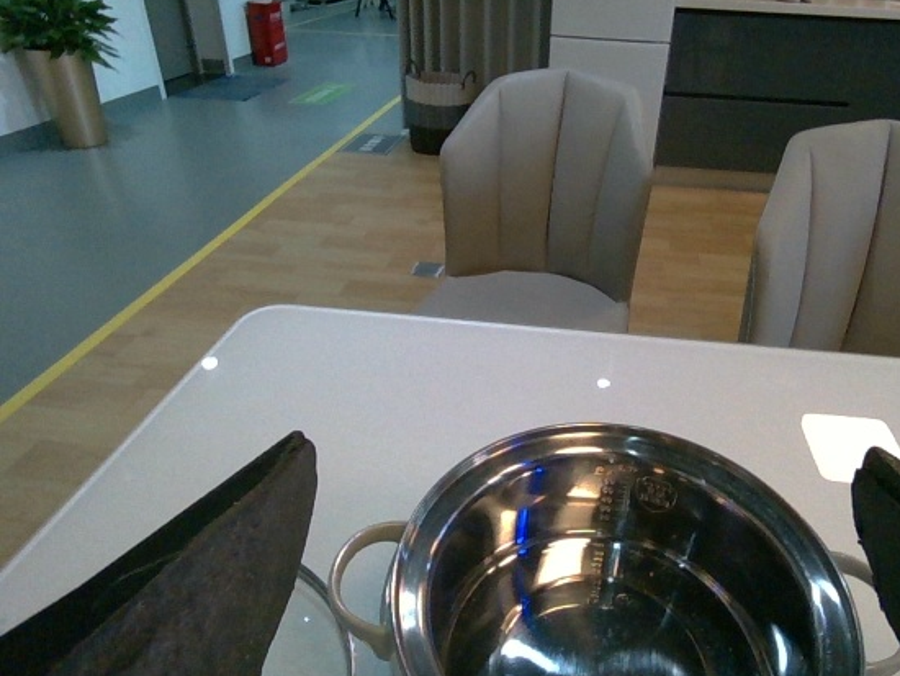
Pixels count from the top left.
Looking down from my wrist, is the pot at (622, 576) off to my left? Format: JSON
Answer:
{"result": false}
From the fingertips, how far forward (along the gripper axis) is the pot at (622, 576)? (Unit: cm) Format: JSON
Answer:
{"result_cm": 21.4}
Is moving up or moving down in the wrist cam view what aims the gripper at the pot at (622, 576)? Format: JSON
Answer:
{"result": "down"}
